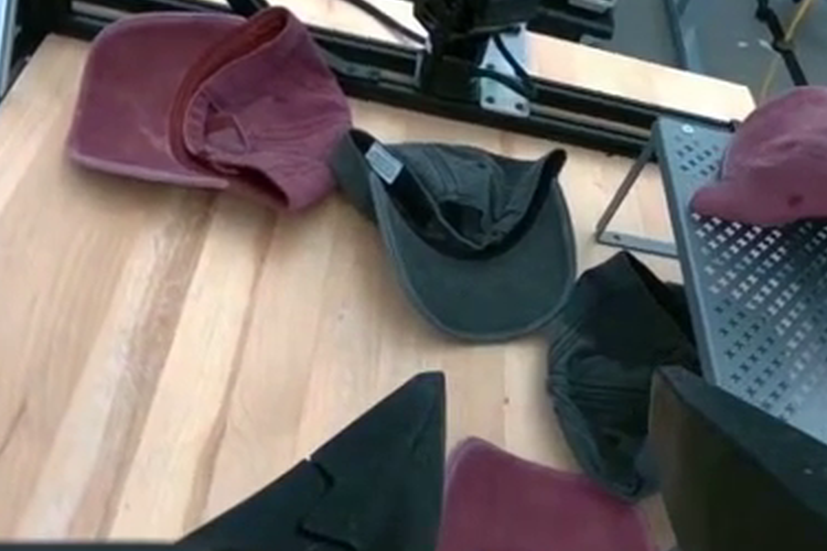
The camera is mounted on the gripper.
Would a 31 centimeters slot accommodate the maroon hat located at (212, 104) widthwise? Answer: yes
